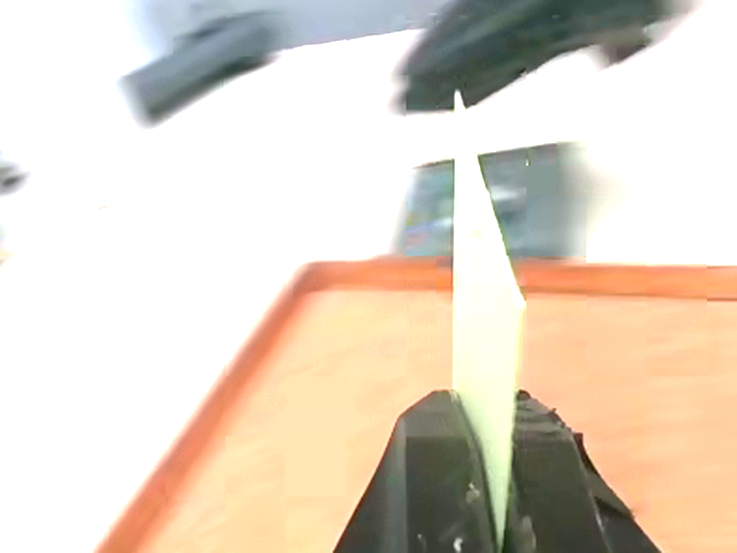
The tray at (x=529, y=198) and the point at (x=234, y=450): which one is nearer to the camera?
point at (x=234, y=450)
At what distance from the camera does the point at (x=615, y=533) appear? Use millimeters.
63
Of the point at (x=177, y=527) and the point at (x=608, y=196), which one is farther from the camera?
point at (x=608, y=196)
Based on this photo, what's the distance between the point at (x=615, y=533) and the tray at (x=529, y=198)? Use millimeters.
303
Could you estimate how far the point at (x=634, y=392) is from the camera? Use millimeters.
233
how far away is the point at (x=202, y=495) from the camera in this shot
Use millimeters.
248
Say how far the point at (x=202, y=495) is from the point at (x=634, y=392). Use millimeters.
148
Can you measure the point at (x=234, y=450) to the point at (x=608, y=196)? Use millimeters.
203
